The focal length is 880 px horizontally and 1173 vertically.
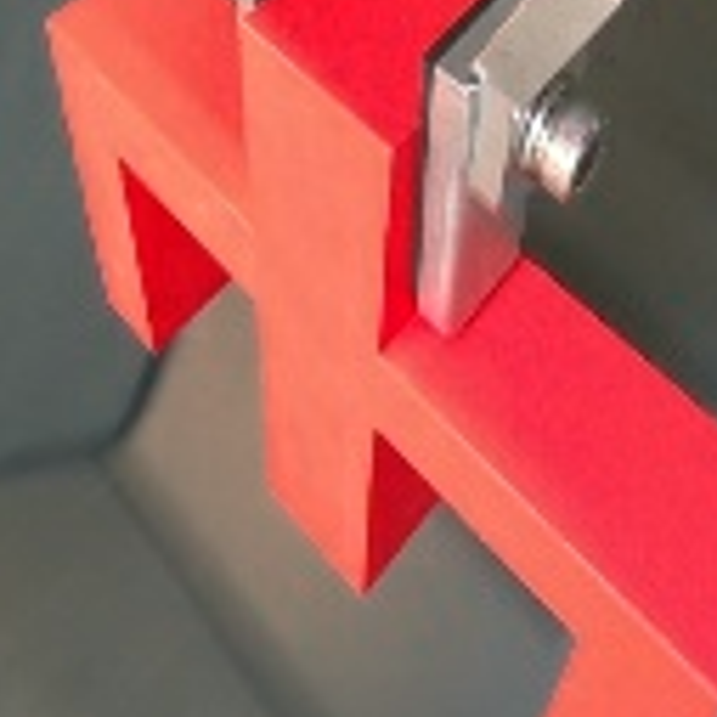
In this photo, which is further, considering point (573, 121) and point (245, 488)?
point (245, 488)

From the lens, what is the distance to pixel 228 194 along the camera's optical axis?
0.512 ft

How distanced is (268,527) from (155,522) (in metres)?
0.079

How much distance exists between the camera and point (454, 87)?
108 millimetres

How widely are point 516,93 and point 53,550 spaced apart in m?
0.478

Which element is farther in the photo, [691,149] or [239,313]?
[239,313]

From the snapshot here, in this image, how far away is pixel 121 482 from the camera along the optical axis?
0.544 meters

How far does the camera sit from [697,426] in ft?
0.447

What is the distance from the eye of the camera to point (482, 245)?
130mm

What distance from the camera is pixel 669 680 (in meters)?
0.122

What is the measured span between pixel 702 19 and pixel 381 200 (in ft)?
1.039

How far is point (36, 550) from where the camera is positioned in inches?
20.60

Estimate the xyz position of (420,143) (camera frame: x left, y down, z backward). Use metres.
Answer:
(-0.008, -0.022, -0.120)

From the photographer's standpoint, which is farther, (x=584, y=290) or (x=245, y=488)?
(x=245, y=488)

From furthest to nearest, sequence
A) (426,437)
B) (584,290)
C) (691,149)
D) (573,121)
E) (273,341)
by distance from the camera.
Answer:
(584,290) → (691,149) → (273,341) → (426,437) → (573,121)

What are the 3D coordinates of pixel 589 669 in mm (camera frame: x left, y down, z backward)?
(-35, 36, -135)

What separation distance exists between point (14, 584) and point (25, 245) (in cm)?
15.1

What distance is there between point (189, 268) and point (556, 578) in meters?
0.118

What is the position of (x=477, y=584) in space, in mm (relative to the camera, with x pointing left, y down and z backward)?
(-59, 85, -441)

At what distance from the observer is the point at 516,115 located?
0.348 ft

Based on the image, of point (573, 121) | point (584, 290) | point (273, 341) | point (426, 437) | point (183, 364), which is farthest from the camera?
point (183, 364)

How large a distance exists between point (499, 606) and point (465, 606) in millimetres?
18

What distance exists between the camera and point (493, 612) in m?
0.437
